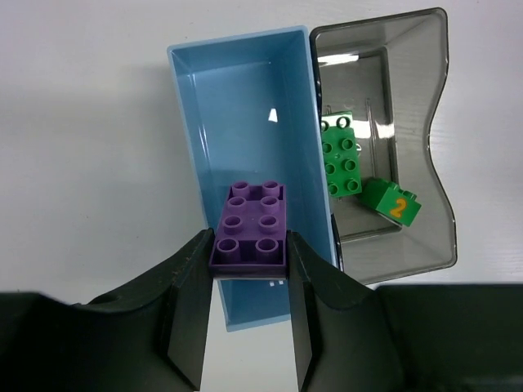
- Is the small green brick at pixel column 338, row 140 to the left or right of the purple brick at pixel column 249, row 242 in the image?
- Right
- Is the purple brick at pixel column 249, row 242 small enough across to fit between gripper fingers set to 6.4 cm?
- Yep
- If the small green brick at pixel column 338, row 140 were pushed to the purple brick at pixel column 249, row 242, would it move closer to the viewer or farther from the viewer?
- Closer
- If the robot picked up the purple brick at pixel column 249, row 242, which way would it have to carry it in the image to reach the small green brick at pixel column 338, row 140, down or up?
- Up
